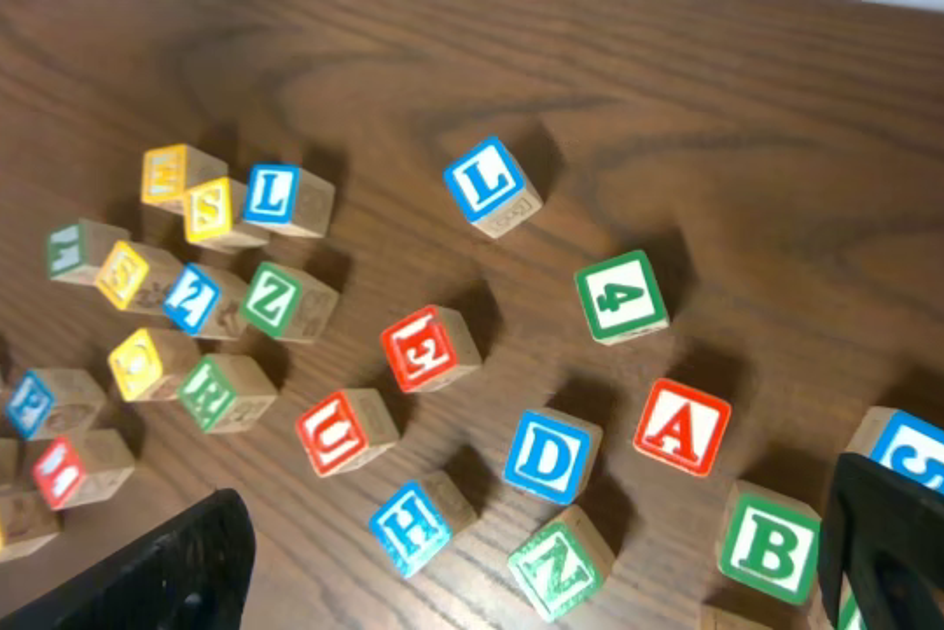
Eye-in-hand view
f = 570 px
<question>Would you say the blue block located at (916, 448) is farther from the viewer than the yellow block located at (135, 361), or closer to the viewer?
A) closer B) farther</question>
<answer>A</answer>
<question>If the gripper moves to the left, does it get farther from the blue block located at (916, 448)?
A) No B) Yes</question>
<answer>B</answer>
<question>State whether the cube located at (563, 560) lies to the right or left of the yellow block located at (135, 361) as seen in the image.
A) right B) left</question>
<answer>A</answer>
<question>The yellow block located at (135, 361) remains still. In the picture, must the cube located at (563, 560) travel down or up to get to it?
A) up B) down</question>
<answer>A</answer>
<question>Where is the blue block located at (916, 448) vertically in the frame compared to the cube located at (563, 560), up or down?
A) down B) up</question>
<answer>B</answer>
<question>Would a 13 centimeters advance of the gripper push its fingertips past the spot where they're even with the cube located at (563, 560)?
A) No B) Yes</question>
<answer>B</answer>
